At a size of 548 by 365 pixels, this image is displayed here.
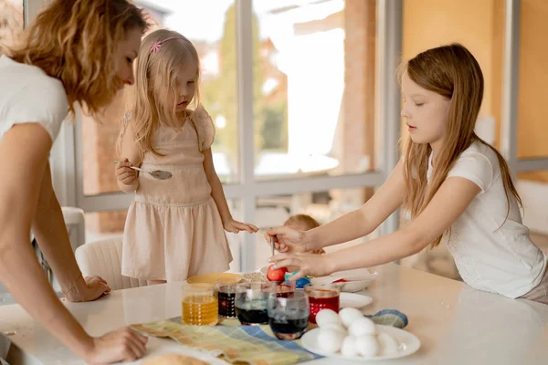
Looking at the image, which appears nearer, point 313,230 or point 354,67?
point 313,230

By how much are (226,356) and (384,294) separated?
24.5 inches

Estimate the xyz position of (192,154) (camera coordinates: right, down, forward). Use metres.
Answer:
(-0.30, -0.10, 2.48)

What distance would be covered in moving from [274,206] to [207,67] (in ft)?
2.86

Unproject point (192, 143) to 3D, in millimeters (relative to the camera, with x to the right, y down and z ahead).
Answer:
(-298, -141, 2482)

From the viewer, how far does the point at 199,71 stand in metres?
2.41

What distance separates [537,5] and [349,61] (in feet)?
4.85

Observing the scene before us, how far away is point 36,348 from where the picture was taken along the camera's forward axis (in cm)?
142

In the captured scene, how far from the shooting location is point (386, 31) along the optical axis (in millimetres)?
4176

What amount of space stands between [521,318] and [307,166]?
96.8 inches

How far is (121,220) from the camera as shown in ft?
11.3

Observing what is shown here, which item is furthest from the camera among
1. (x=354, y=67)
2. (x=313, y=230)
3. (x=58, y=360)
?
(x=354, y=67)

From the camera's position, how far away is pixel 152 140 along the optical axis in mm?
2387

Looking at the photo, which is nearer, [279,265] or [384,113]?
[279,265]

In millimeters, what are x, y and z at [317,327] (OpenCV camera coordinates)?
(96, 319, 1504)

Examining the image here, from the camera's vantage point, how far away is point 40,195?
5.14 feet

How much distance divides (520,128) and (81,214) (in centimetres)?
307

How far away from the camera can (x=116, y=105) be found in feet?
11.1

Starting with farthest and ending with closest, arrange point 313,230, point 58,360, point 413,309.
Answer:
point 313,230 > point 413,309 > point 58,360

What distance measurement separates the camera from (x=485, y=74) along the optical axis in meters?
4.49

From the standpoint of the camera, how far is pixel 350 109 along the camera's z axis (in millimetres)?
4121

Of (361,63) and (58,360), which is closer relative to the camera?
(58,360)

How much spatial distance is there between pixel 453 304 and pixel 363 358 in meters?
0.51
